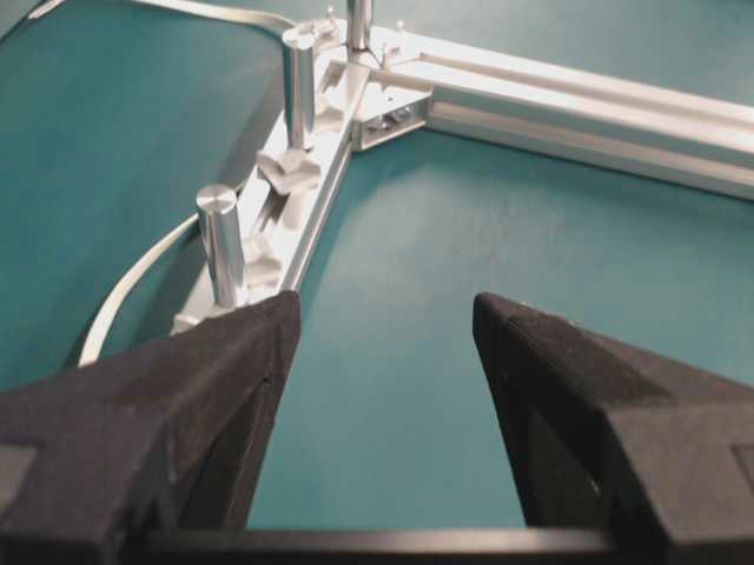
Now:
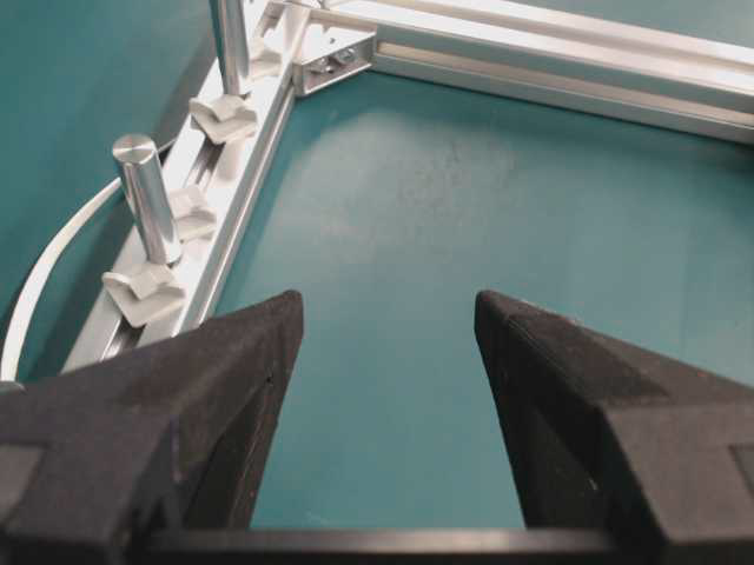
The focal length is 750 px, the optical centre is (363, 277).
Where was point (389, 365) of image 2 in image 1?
[443, 414]
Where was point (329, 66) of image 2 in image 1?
[385, 123]
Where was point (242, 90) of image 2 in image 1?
[305, 144]
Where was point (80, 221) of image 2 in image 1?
[147, 265]
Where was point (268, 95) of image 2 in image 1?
[330, 150]
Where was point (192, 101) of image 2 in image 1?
[259, 154]
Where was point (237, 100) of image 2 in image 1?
[301, 154]
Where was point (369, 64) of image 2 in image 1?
[423, 122]
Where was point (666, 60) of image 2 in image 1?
[712, 125]
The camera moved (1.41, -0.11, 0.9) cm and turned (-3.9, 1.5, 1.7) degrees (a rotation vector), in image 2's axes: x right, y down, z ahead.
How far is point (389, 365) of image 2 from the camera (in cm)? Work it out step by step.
In image 1: (443, 414)
Lens distortion: small
With the camera's turn undone = (443, 414) rotated by (3.9, -1.5, -1.7) degrees = (426, 359)
Shift in x = 426 − 389 = 37 px
Pixels from centre = 426 − 363 = 63 px
Depth = (focal length × move right − pixels from centre × move ahead) / shift = (750 × 1.41 − 63 × 0.9) / 37 = (1057.5 − 56.7) / 37 = 1000.8 / 37 = 27.0 cm
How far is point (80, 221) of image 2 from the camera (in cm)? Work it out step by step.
In image 1: (147, 265)
Lens distortion: small
With the camera's turn undone = (147, 265) rotated by (3.9, -1.5, -1.7) degrees = (124, 220)
Shift in x = 124 − 80 = 44 px
Pixels from centre = 124 − 363 = -239 px
Depth = (focal length × move right − pixels from centre × move ahead) / shift = (750 × 1.41 − (-239) × 0.9) / 44 = (1057.5 − (-215.1)) / 44 = 1272.6 / 44 = 28.9 cm
